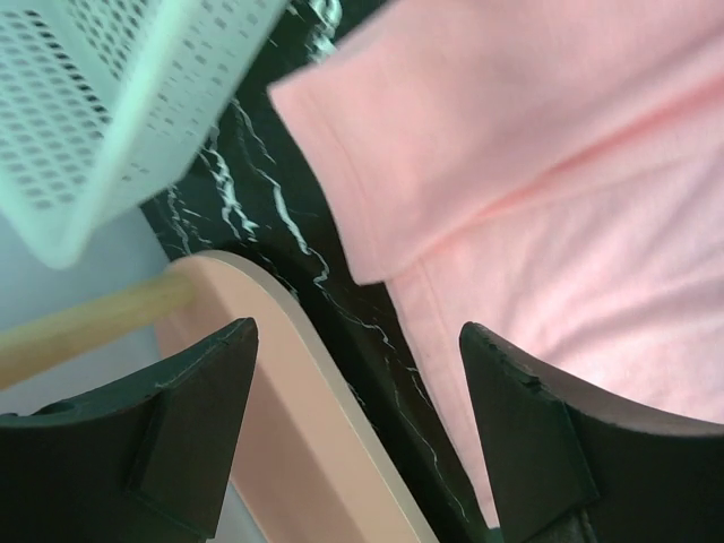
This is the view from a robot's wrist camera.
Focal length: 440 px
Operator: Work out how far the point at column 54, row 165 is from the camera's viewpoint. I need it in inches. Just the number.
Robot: 11.8
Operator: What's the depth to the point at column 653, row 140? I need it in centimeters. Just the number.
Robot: 18.0
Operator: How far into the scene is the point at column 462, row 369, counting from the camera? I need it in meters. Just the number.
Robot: 0.264
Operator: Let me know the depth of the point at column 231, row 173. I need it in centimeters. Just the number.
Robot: 31.1
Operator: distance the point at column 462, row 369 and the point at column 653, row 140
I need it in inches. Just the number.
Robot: 6.0
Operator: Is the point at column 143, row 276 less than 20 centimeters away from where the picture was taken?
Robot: nope
